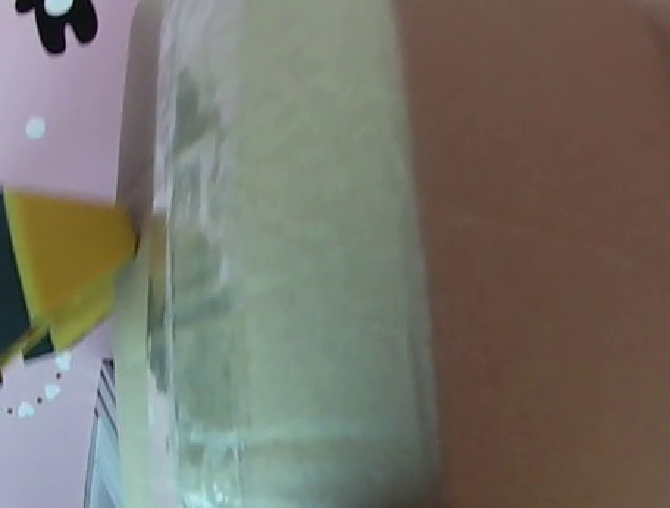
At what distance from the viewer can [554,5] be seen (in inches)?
5.70

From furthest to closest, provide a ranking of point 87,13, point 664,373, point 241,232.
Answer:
point 87,13 → point 664,373 → point 241,232

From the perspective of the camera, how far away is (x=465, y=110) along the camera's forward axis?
0.341 feet

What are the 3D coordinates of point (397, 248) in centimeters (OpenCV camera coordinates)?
(0.9, -0.1, 9.1)

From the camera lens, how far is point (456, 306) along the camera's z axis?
0.09m

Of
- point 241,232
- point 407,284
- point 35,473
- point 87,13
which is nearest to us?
point 407,284

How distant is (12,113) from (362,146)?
61.0cm

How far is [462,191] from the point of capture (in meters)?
0.10

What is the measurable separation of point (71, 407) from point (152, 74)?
687mm

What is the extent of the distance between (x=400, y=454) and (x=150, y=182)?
0.11 metres

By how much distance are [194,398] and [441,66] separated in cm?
8.1

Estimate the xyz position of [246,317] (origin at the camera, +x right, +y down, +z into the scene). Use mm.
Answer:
(-16, 12, 112)

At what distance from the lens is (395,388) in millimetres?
86

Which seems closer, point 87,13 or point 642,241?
point 642,241

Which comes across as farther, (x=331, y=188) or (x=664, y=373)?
(x=664, y=373)

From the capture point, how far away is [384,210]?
0.306ft

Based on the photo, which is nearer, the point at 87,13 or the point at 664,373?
the point at 664,373

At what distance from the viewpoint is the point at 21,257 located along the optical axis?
0.474 feet

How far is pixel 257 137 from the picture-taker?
0.12 metres

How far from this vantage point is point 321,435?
0.310 feet

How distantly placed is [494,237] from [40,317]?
0.381ft

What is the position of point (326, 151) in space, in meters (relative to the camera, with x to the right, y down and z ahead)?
(-0.001, -0.017, 0.103)

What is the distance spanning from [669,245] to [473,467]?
0.11m
